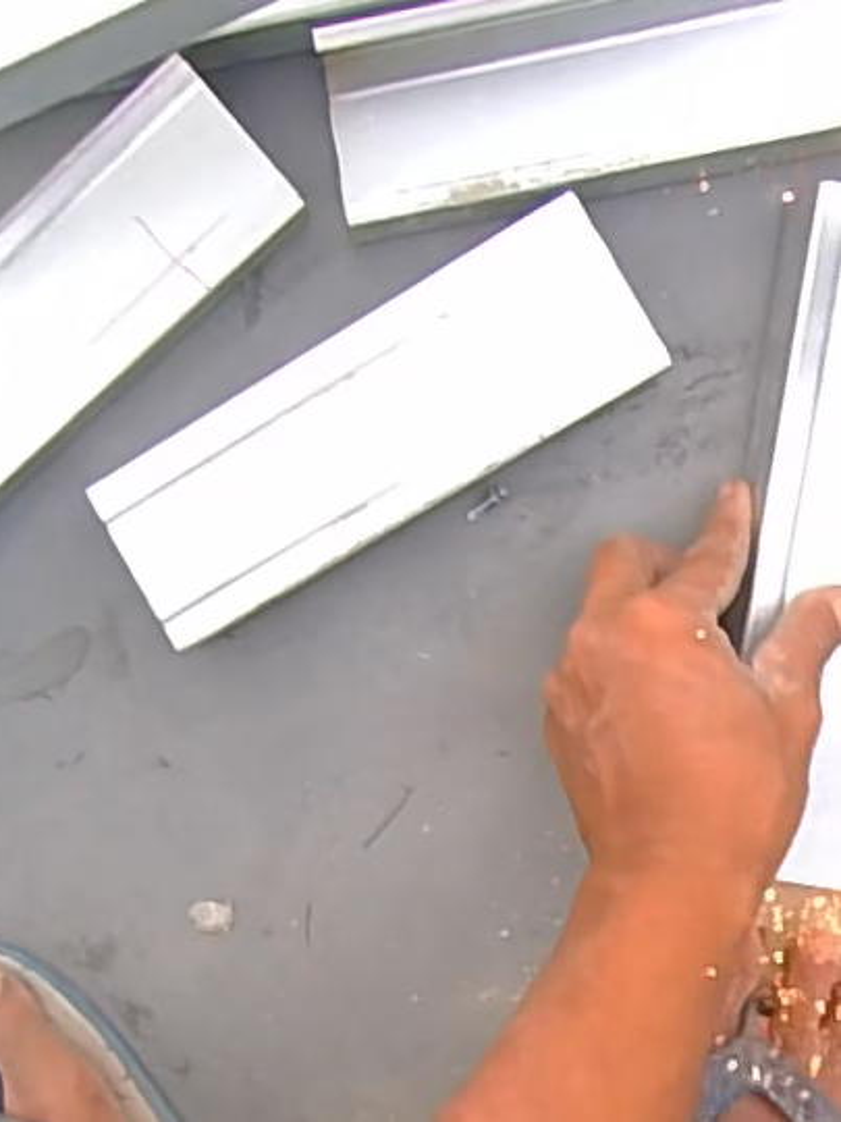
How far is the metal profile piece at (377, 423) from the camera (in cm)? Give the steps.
Edge pixels: (130, 574), (624, 275)
Real span ≈ 22.4 cm
Apparent span = √((624 - 130)² + (574 - 275)²) = 577 px
Focal length ≈ 1180 px
Distance = focal length × real span / apparent span = 1180 × 22.4 / 577 = 45.8 cm
